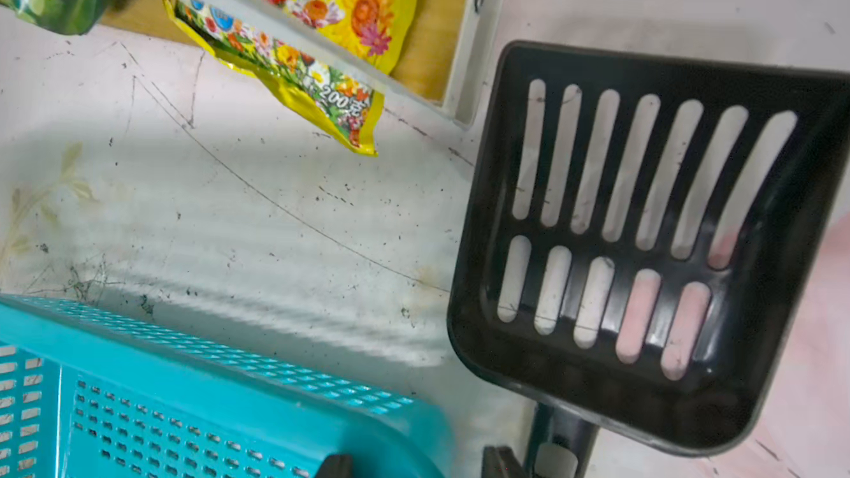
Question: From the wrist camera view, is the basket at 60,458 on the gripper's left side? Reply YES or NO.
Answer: YES

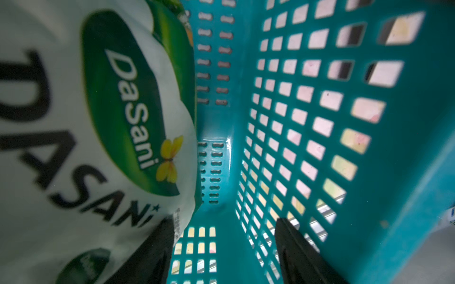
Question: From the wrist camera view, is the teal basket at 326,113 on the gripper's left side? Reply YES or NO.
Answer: NO

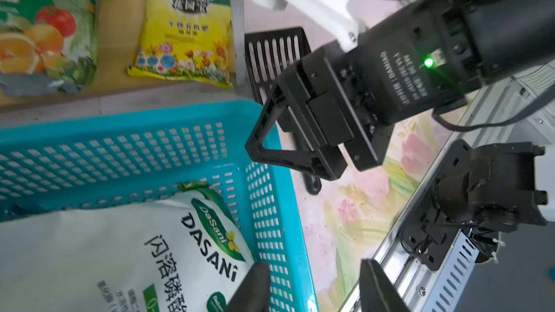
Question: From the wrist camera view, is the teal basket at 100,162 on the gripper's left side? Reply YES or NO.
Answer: YES

